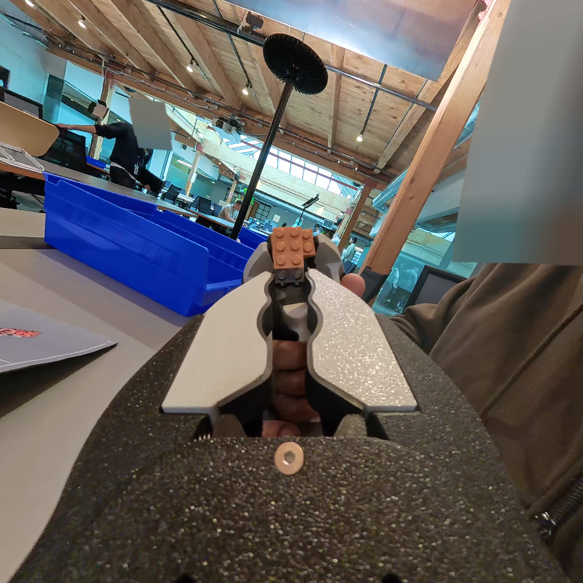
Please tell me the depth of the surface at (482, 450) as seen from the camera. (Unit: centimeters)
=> About 5.4 centimeters
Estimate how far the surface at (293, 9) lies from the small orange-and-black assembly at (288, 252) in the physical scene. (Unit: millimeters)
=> About 2716 millimeters
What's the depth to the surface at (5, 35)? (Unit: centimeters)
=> About 484.6 centimeters
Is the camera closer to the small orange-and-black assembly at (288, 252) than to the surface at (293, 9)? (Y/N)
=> Y
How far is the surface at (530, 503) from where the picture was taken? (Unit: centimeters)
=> About 17.3 centimeters
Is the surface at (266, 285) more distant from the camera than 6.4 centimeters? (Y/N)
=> Y
